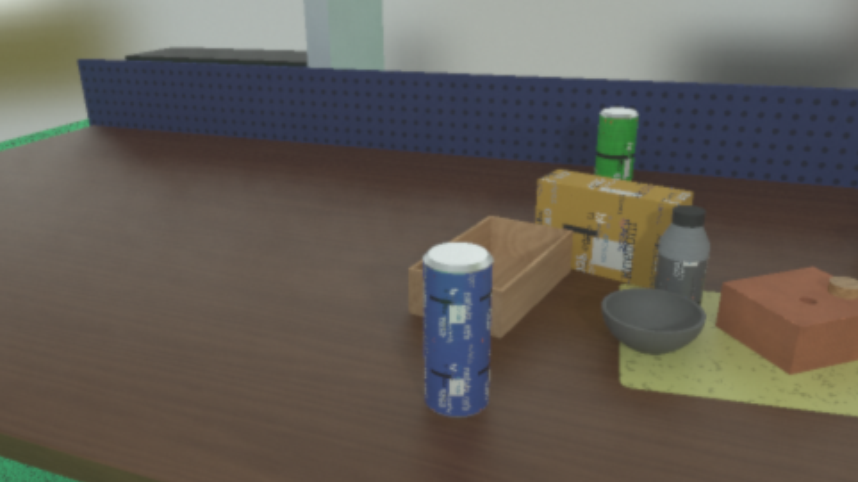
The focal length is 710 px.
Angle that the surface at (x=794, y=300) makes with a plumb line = 88°
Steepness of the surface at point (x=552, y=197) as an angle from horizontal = 90°
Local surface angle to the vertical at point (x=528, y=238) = 0°
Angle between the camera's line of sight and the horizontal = 22°
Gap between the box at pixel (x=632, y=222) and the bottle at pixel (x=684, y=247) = 21 mm
